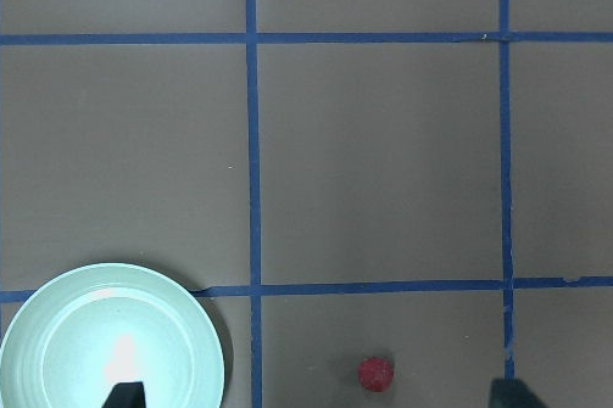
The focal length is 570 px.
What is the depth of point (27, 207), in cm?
51.6
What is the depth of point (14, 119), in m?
0.516
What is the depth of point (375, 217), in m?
0.528
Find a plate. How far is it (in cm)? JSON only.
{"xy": [104, 325], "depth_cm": 51.3}
